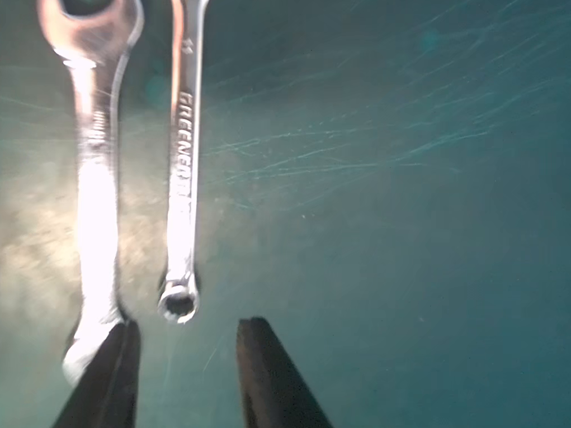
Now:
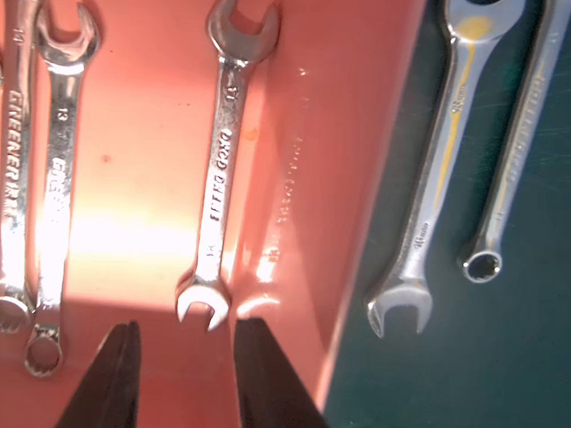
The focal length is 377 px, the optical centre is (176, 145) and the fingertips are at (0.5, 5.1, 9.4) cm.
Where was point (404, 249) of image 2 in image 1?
[81, 298]
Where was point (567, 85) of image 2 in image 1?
[233, 94]
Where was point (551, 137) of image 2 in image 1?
[232, 153]
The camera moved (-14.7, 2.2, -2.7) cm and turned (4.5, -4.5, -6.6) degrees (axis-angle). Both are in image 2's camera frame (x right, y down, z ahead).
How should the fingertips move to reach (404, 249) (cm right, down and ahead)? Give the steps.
Same point in image 1: (81, 298)
Lens distortion: small
Without the rotation = (81, 298) rotated by (-4.5, 4.5, 6.6) degrees = (90, 320)
Disparity in x = 90 - 404 = -314 px
Pixels from centre = 90 - 176 = -86 px
Depth = (focal length · move right - pixels from centre · move ahead) / disparity = (377 · (-14.7) - (-86) · (-2.7)) / (-314) = (-5541.9 - 232.2) / (-314) = -5774.1 / (-314) = 18.4 cm
Right of the camera ≈ 11.2 cm
Down from the camera ≈ 4.7 cm
From the fingertips = (right, down, depth) - fingertips = (11.2, 4.7, 18.4) - (0.5, 5.1, 9.4) = (10.7, -0.4, 9.0) cm
Between the fingers? no
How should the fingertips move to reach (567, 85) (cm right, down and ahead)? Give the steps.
Same point in image 1: (233, 94)
Lens distortion: small
Without the rotation = (233, 94) rotated by (-4.5, 4.5, 6.6) degrees = (267, 132)
Disparity in x = 267 - 567 = -300 px
Pixels from centre = 267 - 176 = 91 px
Depth = (focal length · move right - pixels from centre · move ahead) / disparity = (377 · (-14.7) - 91 · (-2.7)) / (-300) = (-5541.9 - (-245.7)) / (-300) = -5296.2 / (-300) = 17.7 cm
Right of the camera ≈ 18.4 cm
Down from the camera ≈ -2.6 cm
From the fingertips = (right, down, depth) - fingertips = (18.4, -2.6, 17.7) - (0.5, 5.1, 9.4) = (17.9, -7.7, 8.3) cm
Between the fingers? no
